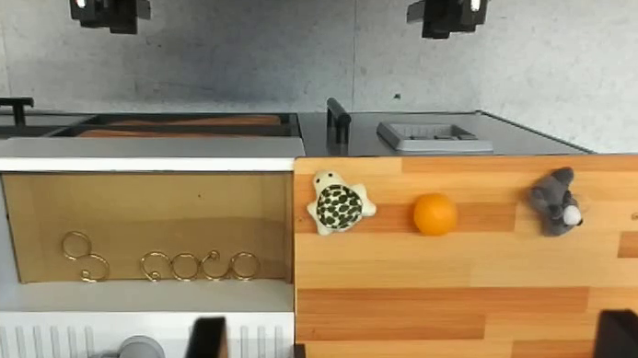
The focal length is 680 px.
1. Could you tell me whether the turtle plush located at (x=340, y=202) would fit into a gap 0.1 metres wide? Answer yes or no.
yes
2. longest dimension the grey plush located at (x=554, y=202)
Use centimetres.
It's 6.1 centimetres long.
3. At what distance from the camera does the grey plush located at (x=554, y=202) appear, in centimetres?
Roughly 65.1 centimetres from the viewpoint.
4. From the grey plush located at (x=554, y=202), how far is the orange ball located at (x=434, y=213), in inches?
My estimate is 4.5 inches.
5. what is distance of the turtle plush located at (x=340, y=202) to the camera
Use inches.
About 26.5 inches from the camera.
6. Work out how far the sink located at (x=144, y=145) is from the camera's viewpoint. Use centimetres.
I'd say 75.8 centimetres.
